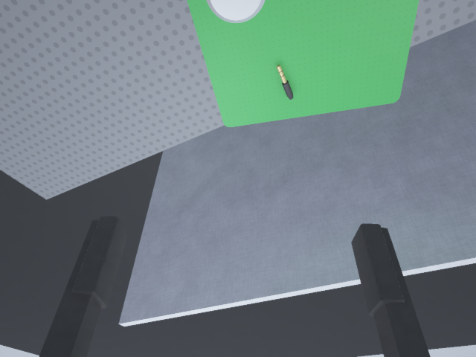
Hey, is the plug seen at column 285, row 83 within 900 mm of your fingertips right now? yes
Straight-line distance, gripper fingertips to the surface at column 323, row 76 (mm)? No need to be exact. about 422 mm
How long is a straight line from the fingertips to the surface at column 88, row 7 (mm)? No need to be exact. about 428 mm
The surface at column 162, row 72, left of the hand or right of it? left
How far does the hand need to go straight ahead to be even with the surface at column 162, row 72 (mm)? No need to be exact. about 371 mm
